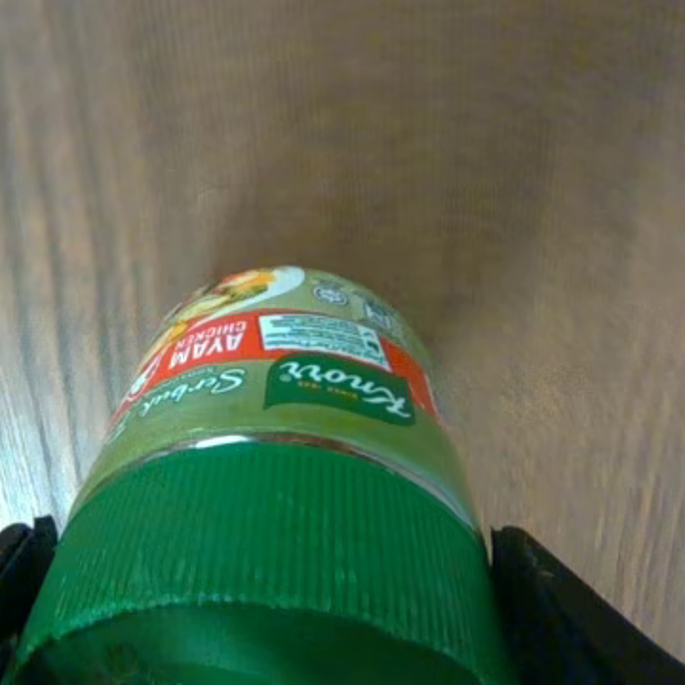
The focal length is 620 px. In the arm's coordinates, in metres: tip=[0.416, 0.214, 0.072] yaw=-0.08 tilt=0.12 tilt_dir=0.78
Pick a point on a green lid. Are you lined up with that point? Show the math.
Green lid: at (265, 564)
Spot straight below the gripper: (232, 371)
Gap right in the picture ≈ 0.000 m
Gap up in the picture ≈ 0.023 m, ignoring height (the point only appears below the landing spot because of the viewpoint)
Picture right, in the arm's axes = (cos(yaw), sin(yaw)) = (cos(-0.08), sin(-0.08)) = (0.997, -0.080)
Picture up, in the arm's axes = (-sin(yaw), cos(yaw)) = (0.080, 0.997)
Move = gap right · picture right + gap up · picture up = 0.000 · (0.997, -0.080) + 0.023 · (0.080, 0.997) = (0.002, 0.023) m
New position = tip + move = (0.416, 0.214) + (0.002, 0.023) = (0.418, 0.237) m
Length of the move = √(0.002² + 0.023²) = 0.023 m
Lined up (within 0.02 m)? 0.023 ≥ 0.02, so no
